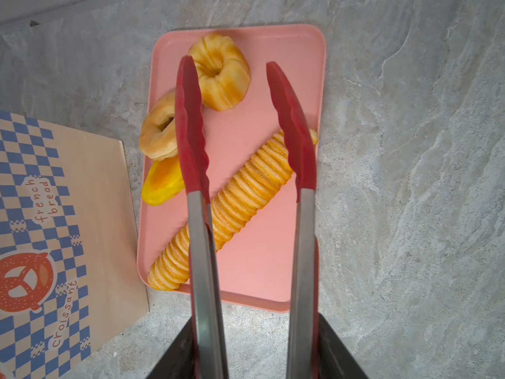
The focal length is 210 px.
**Direction check: does moving the doughnut at column 158, row 134 to the tray at column 251, row 262 mean going left or right in the image? Format: JSON**
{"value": "right"}

**Using the tray at column 251, row 262 as the anchor, which vertical direction in the image is the doughnut at column 158, row 134? Answer up or down. Format: JSON**
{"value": "up"}

